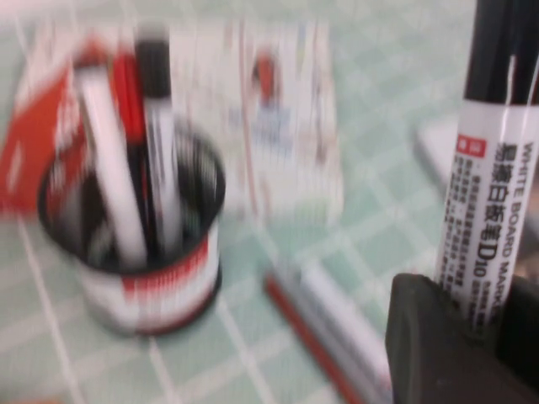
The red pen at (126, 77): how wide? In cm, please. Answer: 1.0 centimetres.
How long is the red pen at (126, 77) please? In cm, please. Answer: 11.0 centimetres.
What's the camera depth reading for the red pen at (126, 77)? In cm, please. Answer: 25.0 centimetres.
